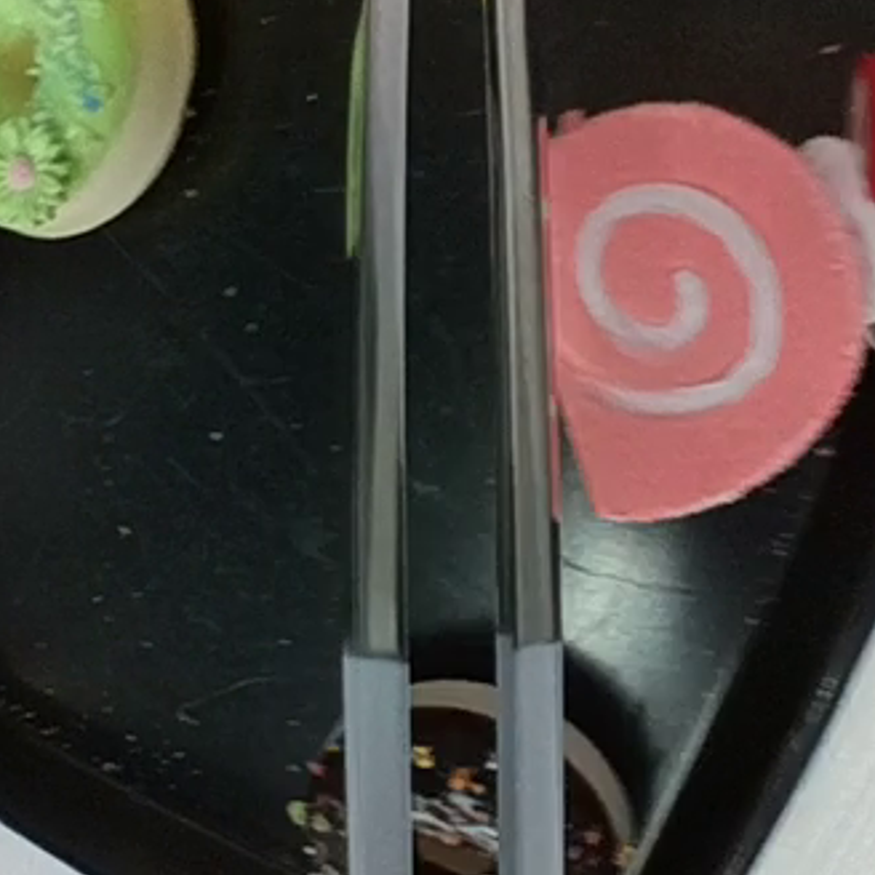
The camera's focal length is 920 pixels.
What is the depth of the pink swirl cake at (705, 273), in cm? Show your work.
Physical span ~ 5.6 cm
Edge pixels: (697, 105), (716, 502)
Span in pixels = sqrt((716 - 697)**2 + (502 - 105)**2) = 397 px
Distance = focal length * physical span / span in pixels = 920 * 5.6 / 397 = 13.0 cm
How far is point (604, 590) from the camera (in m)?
0.174
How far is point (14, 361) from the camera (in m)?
0.205
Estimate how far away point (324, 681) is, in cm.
19.9
